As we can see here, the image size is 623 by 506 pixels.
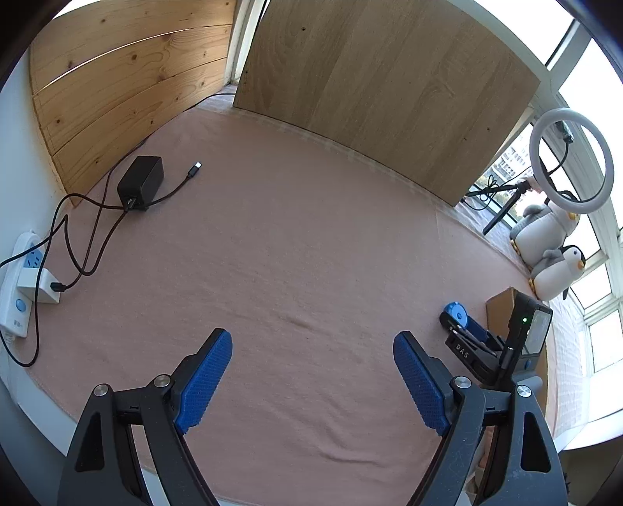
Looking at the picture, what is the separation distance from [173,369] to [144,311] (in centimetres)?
6.4

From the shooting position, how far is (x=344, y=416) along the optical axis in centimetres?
20.4

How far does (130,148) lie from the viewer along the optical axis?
0.876 feet

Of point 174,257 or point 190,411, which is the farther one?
point 174,257

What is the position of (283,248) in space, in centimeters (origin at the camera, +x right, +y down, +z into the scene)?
(-3.3, -2.0, 27.7)

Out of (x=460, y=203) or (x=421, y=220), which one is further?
(x=460, y=203)

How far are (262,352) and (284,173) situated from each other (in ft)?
0.834

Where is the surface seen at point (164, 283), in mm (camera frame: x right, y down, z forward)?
(-151, 19, 212)

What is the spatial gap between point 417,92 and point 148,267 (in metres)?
0.502

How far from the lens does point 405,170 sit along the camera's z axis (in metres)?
0.449

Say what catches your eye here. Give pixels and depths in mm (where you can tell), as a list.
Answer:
- black charger (139, 183): 209 mm
- white power strip (18, 288)
- ring light (572, 160)

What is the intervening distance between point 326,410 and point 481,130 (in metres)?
0.543

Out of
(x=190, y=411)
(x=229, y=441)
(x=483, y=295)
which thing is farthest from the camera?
(x=483, y=295)

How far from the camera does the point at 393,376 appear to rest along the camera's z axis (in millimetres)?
241

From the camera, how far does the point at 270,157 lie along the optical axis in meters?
0.350

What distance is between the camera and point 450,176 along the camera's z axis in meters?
0.430

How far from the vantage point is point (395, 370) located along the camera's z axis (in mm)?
245

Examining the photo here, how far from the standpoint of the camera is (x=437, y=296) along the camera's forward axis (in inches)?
12.64
